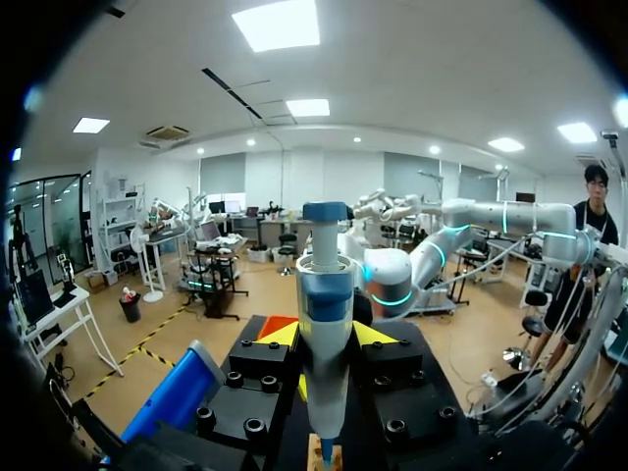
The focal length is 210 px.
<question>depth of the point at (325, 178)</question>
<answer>5.11 meters</answer>
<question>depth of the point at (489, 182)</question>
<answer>4.82 meters</answer>
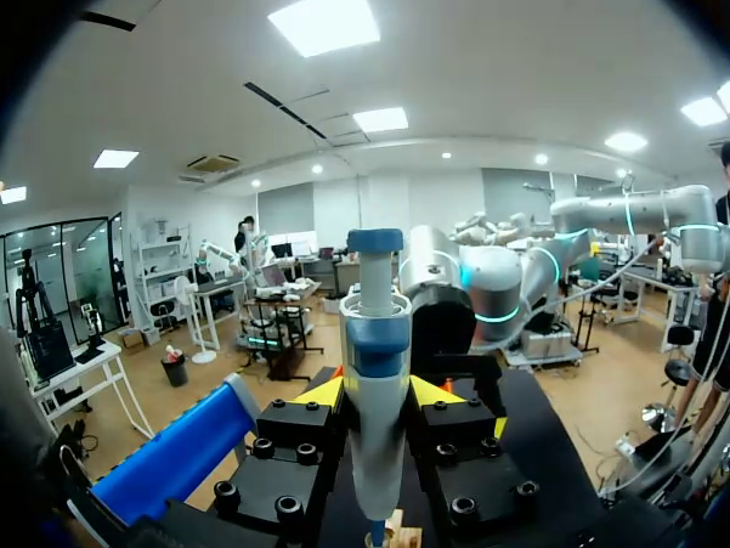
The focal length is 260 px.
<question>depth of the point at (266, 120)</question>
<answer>2.39 meters</answer>
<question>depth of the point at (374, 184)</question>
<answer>5.14 meters</answer>
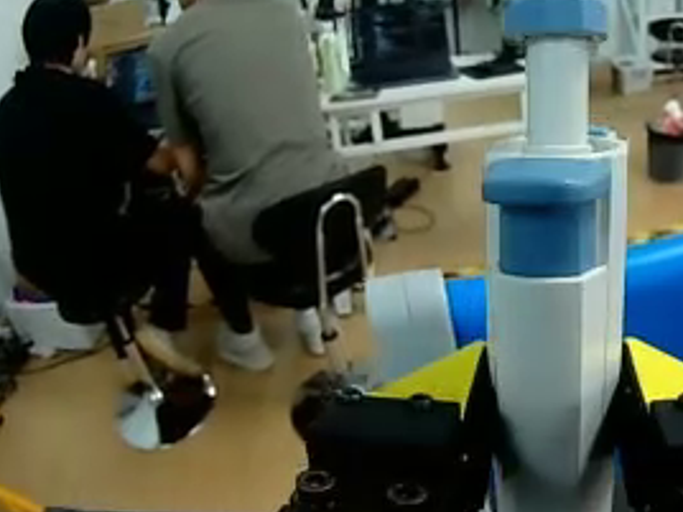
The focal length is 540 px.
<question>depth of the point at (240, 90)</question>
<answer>1.12 meters</answer>
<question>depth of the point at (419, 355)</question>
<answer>0.14 meters</answer>
